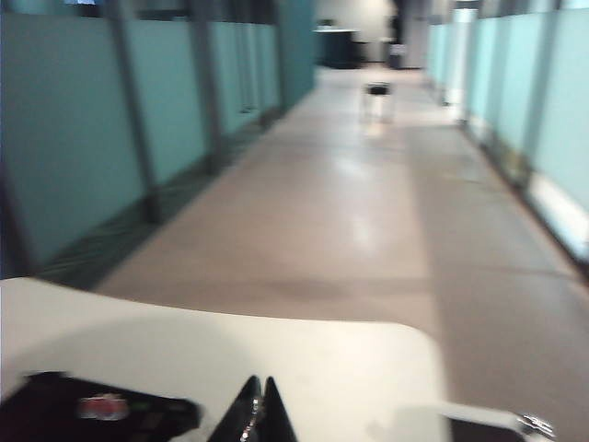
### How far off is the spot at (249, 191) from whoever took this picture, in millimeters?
3079 mm.

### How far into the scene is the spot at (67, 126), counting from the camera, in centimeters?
175.4 cm.

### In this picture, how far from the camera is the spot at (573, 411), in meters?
1.257 m.

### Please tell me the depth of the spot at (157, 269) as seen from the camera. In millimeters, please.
2101 mm.

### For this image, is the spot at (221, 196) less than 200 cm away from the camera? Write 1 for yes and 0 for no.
0

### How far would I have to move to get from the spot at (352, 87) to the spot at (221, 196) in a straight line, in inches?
174.2 in.

